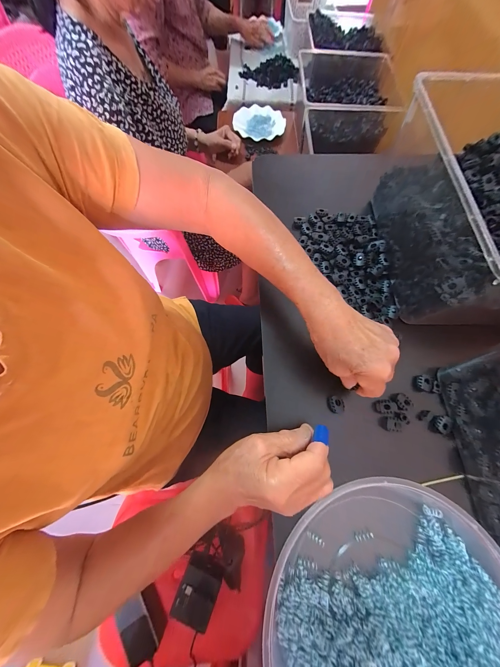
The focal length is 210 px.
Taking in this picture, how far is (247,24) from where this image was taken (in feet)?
3.208

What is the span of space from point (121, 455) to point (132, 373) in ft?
0.275

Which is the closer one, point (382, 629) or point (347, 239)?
point (382, 629)

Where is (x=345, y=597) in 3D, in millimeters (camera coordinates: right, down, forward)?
(92, 257, 206)

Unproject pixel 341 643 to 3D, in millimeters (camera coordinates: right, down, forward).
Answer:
(81, 277, 190)

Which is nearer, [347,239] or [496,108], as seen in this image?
[347,239]

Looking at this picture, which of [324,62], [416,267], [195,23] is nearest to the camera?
[416,267]

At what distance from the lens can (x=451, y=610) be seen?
0.200 meters

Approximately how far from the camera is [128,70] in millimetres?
459

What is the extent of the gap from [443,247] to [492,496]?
313mm

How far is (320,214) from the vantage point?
0.363 m

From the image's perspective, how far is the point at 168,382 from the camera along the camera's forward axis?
290 millimetres

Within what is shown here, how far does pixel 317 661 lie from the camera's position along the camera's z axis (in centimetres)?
18.5

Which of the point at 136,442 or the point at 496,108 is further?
the point at 496,108

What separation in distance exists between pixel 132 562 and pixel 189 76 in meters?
1.628

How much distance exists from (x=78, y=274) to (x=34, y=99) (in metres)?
0.113

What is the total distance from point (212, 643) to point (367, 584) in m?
0.443

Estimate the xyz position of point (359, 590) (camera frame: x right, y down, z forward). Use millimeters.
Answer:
(108, 253, 209)

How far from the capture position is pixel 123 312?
0.222m

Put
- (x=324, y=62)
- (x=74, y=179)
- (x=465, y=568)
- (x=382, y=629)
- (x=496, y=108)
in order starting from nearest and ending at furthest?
(x=74, y=179), (x=382, y=629), (x=465, y=568), (x=496, y=108), (x=324, y=62)

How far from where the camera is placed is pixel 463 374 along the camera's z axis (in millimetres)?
272

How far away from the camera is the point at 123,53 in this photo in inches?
18.21

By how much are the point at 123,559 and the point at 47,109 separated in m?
0.386
